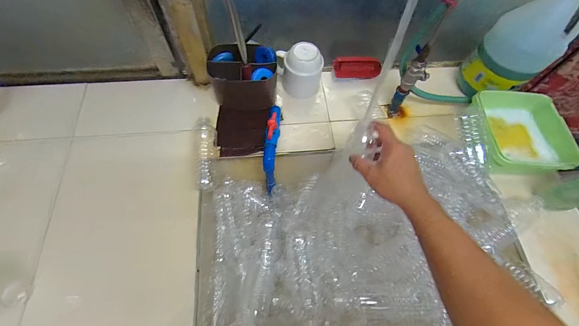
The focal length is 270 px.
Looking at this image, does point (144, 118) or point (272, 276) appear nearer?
point (272, 276)

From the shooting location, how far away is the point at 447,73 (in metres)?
0.771

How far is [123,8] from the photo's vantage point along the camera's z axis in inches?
21.78

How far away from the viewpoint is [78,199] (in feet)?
2.048

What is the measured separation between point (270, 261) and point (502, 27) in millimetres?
746

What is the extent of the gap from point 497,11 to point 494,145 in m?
0.334

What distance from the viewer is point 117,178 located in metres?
0.732

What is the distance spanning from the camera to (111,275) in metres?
0.692

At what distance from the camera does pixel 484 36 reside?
0.663 m

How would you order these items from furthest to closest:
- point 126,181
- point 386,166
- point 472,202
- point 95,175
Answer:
point 126,181 > point 95,175 > point 472,202 > point 386,166

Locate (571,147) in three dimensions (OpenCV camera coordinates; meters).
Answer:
(0.631, -0.035, 0.605)

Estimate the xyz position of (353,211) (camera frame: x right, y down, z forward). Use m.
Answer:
(0.148, 0.113, 0.629)

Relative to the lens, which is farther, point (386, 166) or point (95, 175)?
point (95, 175)

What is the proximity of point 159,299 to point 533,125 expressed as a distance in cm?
111.5

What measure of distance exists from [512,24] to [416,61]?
26.0 cm

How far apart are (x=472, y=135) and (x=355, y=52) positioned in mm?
350

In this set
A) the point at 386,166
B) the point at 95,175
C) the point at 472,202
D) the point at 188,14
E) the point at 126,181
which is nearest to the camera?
the point at 386,166

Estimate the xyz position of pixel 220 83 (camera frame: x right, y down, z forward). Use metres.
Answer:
(-0.164, -0.190, 0.645)

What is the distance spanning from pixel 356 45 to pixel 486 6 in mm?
294

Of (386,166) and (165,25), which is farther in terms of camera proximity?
(165,25)

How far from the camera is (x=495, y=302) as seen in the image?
0.931 ft

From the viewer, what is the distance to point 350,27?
2.232 ft

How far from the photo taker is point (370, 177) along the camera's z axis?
0.412 meters
